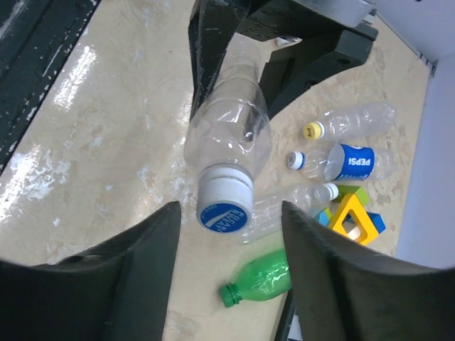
Q: Of right or left, which half of the picture contains the blue-labelled bottle at column 332, row 161?
A: right
Q: With sorted(objs, key=lambda o: -o.x), would the blue-labelled bottle at column 332, row 161 appear before or after a detection at the image's centre column?
A: before
Q: Which word, left or right, makes 'the green bottle at column 264, row 278 is not to the ___ of the gripper' false from the camera's view?
A: right
